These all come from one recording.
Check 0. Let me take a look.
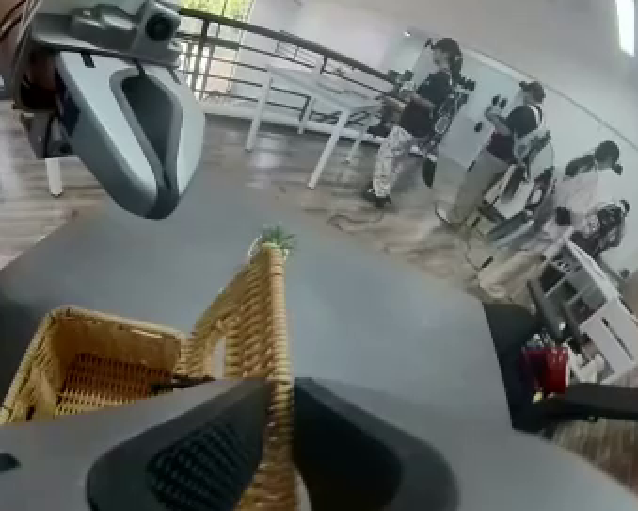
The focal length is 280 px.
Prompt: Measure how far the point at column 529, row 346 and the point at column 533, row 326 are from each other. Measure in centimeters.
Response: 35.6 centimetres.

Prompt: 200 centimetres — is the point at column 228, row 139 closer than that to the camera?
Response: No.

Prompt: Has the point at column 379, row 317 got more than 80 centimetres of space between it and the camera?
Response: No.

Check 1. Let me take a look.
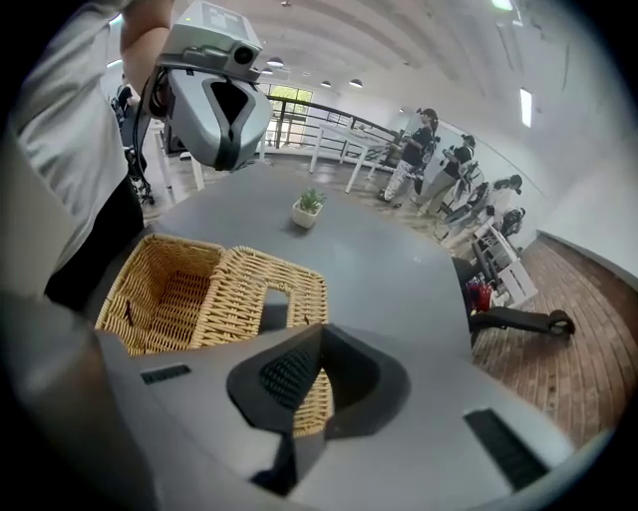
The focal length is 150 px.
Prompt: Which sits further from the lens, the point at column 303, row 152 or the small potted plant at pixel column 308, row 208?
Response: The point at column 303, row 152.

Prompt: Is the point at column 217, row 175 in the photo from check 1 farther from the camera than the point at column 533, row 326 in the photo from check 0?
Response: Yes.

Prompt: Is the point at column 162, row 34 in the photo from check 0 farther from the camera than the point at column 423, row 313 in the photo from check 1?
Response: No.

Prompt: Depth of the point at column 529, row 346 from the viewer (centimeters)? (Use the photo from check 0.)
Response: 117.2 centimetres.

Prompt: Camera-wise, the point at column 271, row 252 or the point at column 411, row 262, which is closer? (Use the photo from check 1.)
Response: The point at column 271, row 252.

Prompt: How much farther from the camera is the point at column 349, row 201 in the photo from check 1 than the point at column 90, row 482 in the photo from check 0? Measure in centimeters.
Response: 43.8 centimetres.

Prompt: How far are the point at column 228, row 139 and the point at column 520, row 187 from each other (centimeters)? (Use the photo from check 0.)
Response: 412.2 centimetres.

